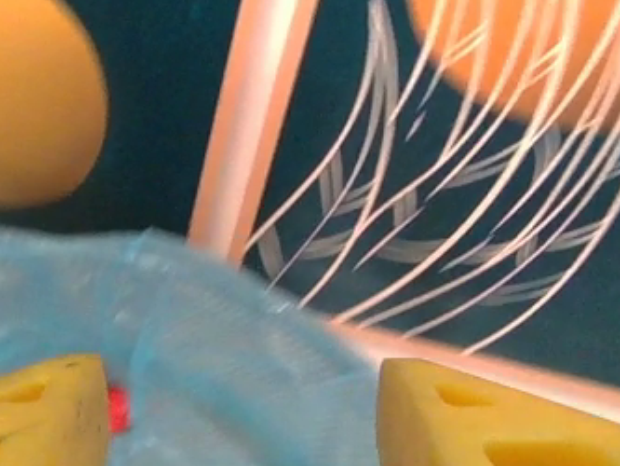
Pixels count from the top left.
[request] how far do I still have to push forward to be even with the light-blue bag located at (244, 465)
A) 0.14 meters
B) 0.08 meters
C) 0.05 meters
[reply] A
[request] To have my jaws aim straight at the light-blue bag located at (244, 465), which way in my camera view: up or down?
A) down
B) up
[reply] A
